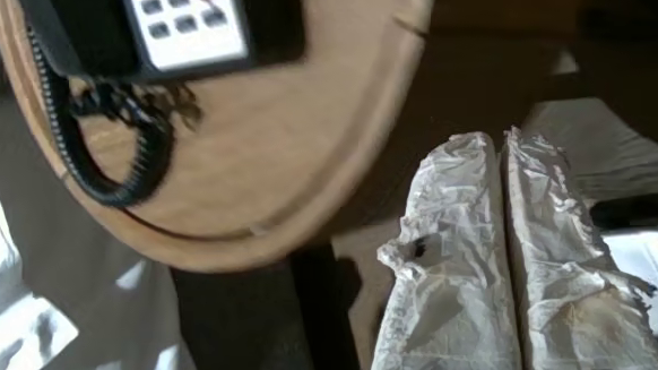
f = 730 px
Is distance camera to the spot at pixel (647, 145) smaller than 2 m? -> yes
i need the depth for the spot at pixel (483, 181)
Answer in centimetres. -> approximately 10.2 cm
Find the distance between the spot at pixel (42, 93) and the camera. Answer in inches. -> approximately 20.6 in
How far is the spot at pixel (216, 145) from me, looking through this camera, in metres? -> approximately 0.427 m
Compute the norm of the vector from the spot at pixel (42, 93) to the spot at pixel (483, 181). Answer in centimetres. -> approximately 47.5 cm
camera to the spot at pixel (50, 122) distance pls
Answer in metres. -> approximately 0.525 m
